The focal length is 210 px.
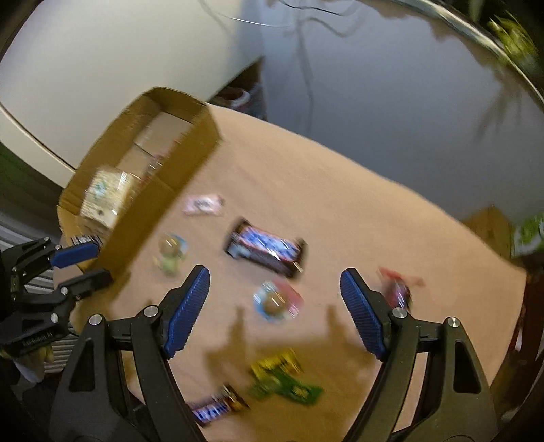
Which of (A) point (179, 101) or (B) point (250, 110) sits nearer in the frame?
(A) point (179, 101)

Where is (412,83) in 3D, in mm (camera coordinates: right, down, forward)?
(355, -336, 366)

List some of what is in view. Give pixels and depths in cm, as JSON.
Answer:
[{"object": "chocolate bar", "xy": [265, 251], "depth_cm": 19.8}]

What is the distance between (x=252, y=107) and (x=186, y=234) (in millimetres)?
659

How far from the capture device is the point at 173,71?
345 mm

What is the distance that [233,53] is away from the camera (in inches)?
17.80

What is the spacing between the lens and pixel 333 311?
19.0 cm

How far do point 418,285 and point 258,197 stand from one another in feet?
0.698

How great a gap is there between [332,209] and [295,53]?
1.813 ft

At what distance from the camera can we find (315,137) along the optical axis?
0.801 m

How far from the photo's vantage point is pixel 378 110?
0.514 m

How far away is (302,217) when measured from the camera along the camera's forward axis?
225 millimetres

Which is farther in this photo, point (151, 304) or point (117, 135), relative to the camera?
point (117, 135)

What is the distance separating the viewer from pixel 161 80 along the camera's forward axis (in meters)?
0.335

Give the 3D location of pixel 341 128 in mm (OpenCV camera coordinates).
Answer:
(244, -309, 673)

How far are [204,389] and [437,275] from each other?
30.1 cm

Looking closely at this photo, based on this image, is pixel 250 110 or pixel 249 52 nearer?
pixel 249 52

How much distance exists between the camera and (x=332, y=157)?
24.8cm
